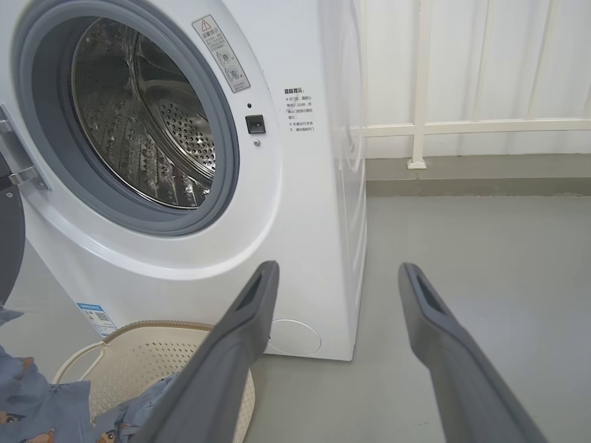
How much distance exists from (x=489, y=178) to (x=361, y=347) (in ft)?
2.482

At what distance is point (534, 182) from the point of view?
92.1cm

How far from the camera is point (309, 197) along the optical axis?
15.24 inches

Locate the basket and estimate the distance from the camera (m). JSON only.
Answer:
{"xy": [145, 356], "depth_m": 0.595}

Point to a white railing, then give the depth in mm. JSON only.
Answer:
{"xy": [490, 126], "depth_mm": 971}

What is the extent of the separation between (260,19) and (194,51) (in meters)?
0.095

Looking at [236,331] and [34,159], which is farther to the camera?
[34,159]

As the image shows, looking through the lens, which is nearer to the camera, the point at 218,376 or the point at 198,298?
the point at 218,376

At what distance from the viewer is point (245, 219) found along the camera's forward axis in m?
0.457

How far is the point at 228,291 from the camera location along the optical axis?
52.2cm

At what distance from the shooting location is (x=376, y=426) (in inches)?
18.48

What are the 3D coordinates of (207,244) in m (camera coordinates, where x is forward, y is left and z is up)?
(0.504, 0.141, -0.037)

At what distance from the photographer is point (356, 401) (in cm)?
50.9

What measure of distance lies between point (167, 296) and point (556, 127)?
1.261 metres

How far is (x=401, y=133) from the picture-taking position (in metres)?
1.035

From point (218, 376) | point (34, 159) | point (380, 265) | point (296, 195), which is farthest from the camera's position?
point (380, 265)

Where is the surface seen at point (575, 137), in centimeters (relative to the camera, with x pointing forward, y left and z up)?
(99.9, -105.0, 31.7)

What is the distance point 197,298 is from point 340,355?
277mm

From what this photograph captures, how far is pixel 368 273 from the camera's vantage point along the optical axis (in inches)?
30.35
